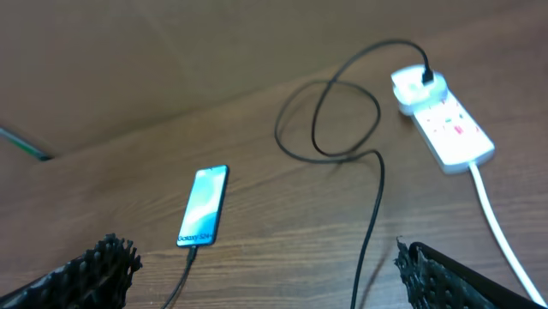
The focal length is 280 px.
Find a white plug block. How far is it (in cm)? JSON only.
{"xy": [461, 146], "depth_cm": 36.0}
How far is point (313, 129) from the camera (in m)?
0.517
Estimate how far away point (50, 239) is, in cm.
64.7
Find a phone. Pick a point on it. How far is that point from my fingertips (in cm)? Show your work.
Where the fingertips would meet: at (271, 255), depth ≈ 9.5 cm
Phone: at (202, 213), depth ≈ 49.0 cm
Forward = object depth − fingertip depth = 49.0 − 9.5 = 39.5 cm
Right of the fingertips ≈ -12.2 cm
Down from the fingertips ≈ 7.1 cm
Total distance = √(forward² + right² + down²) = √(39.5² + (-12.2)² + 7.1²) = 41.9 cm
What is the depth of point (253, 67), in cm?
62.6
